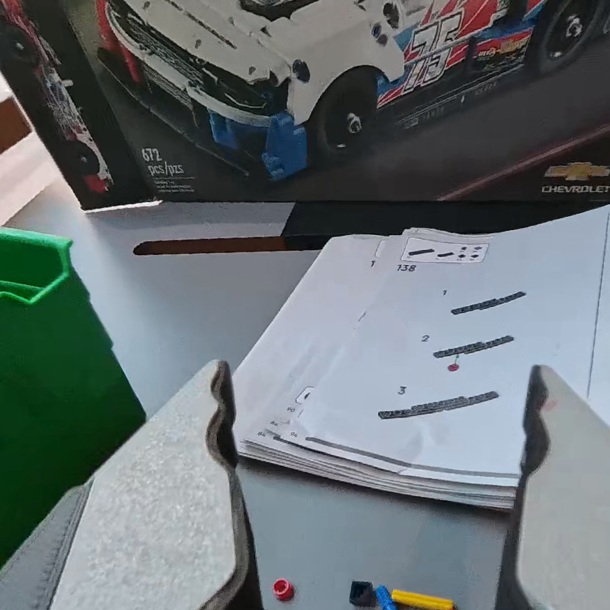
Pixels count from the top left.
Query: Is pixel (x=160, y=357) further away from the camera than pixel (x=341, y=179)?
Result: no
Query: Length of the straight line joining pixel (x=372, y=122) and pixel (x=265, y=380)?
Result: ~21.3 cm
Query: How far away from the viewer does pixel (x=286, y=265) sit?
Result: ~37.9 cm
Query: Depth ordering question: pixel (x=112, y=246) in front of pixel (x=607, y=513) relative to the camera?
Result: no
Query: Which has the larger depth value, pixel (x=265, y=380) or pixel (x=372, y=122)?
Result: pixel (x=372, y=122)
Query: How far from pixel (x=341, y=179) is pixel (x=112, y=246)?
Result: ~19.2 cm
